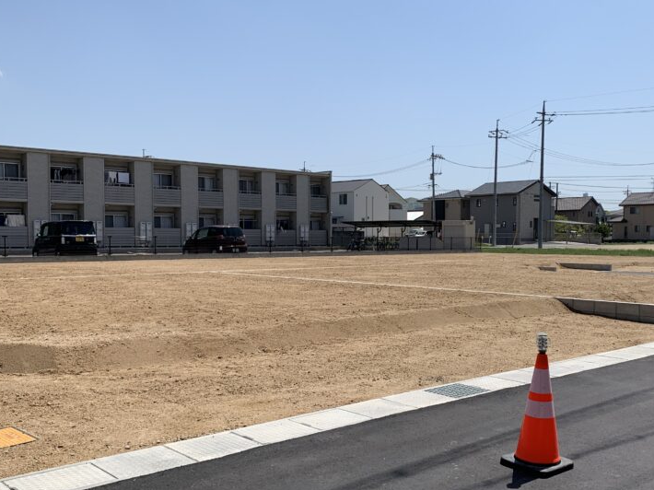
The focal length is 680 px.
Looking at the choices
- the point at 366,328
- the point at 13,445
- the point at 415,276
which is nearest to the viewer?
the point at 13,445

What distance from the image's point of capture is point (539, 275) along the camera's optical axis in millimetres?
23486

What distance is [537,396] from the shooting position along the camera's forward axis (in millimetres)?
4717

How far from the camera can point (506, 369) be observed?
8398 millimetres

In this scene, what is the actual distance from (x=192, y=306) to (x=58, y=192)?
3538cm

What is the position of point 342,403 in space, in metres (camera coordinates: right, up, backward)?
(0.15, -1.58, -6.73)

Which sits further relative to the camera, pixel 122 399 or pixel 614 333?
pixel 614 333

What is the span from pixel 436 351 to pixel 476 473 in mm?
5136

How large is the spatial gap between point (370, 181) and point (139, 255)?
37.3 meters

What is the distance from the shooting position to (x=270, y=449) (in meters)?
5.13

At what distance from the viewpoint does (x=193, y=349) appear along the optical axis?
939 cm

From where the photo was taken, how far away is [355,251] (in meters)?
46.8

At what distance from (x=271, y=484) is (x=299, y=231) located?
5338 centimetres

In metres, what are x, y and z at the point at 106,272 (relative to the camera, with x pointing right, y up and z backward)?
(-7.45, -0.95, -23.86)

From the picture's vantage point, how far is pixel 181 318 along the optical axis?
11.8 meters

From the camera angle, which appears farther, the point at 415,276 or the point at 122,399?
the point at 415,276

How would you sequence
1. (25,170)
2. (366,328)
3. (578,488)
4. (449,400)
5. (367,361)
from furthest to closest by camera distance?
(25,170) → (366,328) → (367,361) → (449,400) → (578,488)

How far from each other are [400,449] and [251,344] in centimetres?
505

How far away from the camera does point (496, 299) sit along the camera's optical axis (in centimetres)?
1418

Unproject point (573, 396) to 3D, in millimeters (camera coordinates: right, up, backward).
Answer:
(2515, -1549, -6737)

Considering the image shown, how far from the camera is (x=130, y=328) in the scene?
10624 mm

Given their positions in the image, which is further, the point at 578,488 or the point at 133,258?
the point at 133,258

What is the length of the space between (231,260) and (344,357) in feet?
82.5
